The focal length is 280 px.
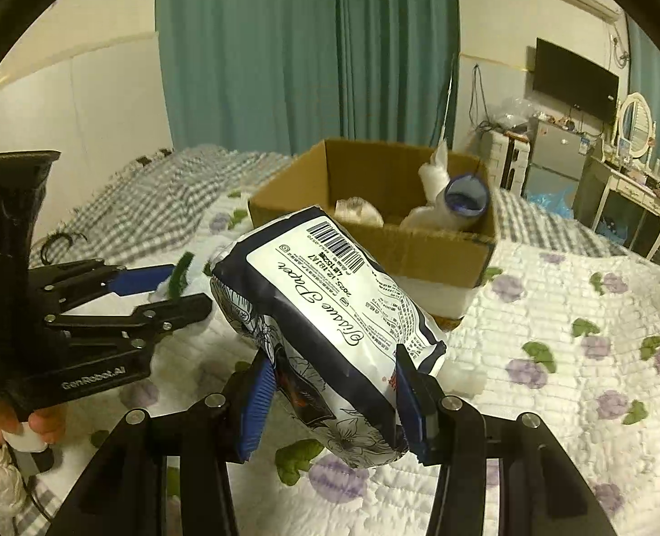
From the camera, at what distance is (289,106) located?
1.434 metres

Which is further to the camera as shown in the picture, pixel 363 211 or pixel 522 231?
pixel 522 231

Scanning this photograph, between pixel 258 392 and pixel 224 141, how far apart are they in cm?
127.9

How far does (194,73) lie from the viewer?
2.657 feet

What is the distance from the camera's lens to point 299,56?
133.5 cm

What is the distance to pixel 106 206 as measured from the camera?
55.5 cm

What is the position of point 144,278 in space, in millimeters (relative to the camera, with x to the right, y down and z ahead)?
(-133, 6, 169)

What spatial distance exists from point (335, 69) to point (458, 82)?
0.916 meters

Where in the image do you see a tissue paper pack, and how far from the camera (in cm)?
[330,316], 10.5 cm

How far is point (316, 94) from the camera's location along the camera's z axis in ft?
5.366

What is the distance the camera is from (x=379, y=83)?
179.2 cm

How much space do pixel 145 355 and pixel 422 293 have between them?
0.207 m

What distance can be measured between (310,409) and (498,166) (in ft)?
5.879

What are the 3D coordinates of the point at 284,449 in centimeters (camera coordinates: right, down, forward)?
(-3.5, 13.9, 18.0)

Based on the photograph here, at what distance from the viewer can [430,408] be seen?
72 millimetres

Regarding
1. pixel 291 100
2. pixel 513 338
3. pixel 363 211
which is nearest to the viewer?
pixel 513 338

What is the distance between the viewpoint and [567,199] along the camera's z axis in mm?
1272

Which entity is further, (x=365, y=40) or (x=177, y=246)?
(x=365, y=40)
